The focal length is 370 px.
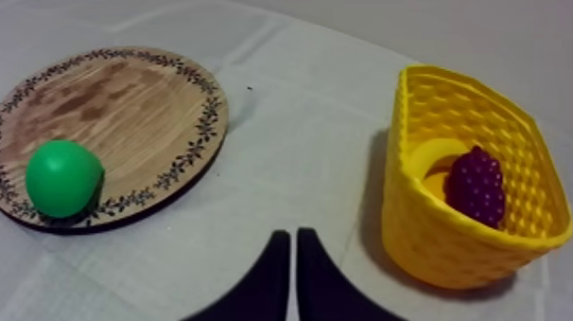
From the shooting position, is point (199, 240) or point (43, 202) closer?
point (43, 202)

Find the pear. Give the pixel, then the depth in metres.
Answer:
(63,177), 0.245 metres

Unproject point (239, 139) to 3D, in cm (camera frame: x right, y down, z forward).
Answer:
(-5.0, -2.2, 39.4)

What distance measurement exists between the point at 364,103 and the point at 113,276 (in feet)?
1.21

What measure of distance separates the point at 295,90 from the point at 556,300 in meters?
0.41

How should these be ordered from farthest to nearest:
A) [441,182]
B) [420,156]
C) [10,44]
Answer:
[10,44], [441,182], [420,156]

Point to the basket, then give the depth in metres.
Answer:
(443, 240), 0.242 metres

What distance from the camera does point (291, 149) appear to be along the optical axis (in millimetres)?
397

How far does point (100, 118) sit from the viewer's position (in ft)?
1.25

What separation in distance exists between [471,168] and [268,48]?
13.49 inches

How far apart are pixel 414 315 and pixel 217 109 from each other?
0.963 feet

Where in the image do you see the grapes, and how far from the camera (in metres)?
(475,186), 0.343 metres

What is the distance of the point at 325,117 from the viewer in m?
0.45

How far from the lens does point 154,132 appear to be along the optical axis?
37.6 centimetres

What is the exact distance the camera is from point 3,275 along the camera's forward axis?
23.5cm

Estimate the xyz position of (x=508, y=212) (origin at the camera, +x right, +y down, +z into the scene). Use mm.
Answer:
(238, 57, 341)

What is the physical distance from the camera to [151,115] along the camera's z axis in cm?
39.3

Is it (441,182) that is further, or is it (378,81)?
(378,81)

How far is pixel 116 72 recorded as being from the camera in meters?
0.44

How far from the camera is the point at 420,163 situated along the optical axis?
34.6 cm
